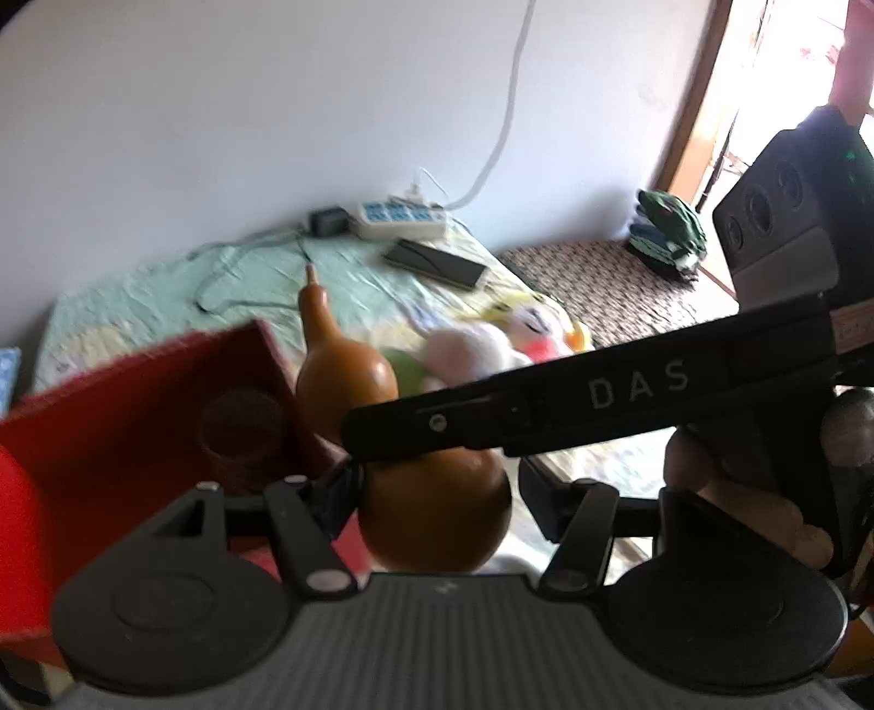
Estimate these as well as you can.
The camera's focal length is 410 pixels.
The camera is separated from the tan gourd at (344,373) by 13.0 cm.
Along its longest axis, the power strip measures 17.0 cm.
